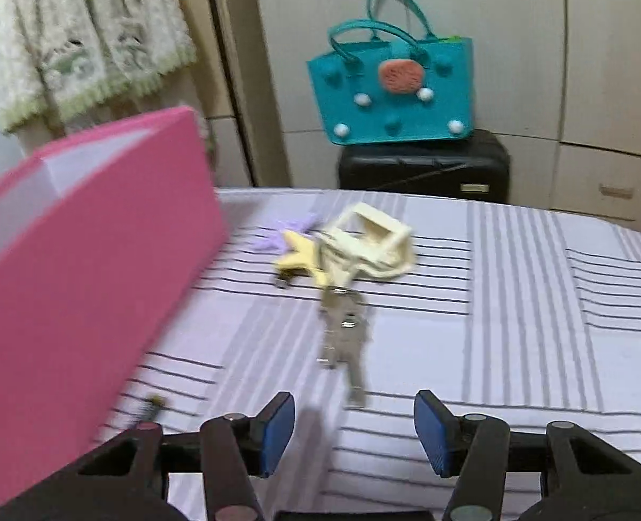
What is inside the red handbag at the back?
The bag is teal, and its contents aren't visible.
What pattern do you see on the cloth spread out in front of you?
Stripes
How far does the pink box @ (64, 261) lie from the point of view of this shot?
Approximately 0.165 metres
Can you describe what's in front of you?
A bunch of keys with a yellow star and a cream-colored charm is above a pale surface, between your two blue-tipped fingers. An open pink container stands on the left, and a teal bag with round decorations rests on a black case further back. Behind them are light cabinets and some hanging fabric with a fringed edge.
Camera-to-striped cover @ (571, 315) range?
Approximately 0.201 metres
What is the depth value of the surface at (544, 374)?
Approximately 0.172 metres
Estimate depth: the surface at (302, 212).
Approximately 0.337 metres
